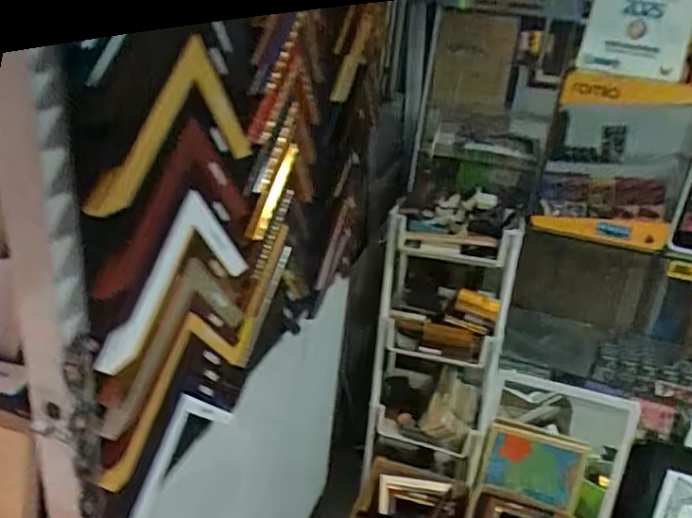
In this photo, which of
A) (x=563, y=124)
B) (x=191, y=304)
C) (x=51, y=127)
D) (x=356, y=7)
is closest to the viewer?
(x=51, y=127)

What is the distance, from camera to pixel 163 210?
0.602 meters

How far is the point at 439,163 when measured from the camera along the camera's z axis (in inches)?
77.25

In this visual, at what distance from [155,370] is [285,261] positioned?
315 mm

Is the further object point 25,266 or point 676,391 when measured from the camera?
point 676,391

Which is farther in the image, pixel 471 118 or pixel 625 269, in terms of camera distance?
pixel 625 269

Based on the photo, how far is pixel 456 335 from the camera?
5.124 feet

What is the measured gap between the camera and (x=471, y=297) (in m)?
1.558

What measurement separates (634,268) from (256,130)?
1986 millimetres

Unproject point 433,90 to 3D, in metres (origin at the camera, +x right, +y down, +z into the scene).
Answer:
(0.270, -0.521, 1.816)

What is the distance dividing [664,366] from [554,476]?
435mm

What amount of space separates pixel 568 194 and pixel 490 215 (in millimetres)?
232

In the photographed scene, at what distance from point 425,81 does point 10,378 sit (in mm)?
1441

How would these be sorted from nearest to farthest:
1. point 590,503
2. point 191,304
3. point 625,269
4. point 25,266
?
point 25,266, point 191,304, point 590,503, point 625,269

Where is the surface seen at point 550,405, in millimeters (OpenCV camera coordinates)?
(739, 531, 2123)

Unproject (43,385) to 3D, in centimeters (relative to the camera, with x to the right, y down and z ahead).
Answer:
(-29.2, 12.2, 56.7)

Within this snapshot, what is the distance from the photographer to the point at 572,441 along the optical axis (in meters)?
1.691

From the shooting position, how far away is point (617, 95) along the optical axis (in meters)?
1.458

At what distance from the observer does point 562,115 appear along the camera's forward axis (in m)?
1.517

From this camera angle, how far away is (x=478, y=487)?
1505 millimetres

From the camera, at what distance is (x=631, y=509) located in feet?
5.614

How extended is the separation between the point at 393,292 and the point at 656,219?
27.57 inches

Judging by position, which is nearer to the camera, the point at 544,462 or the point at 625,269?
the point at 544,462
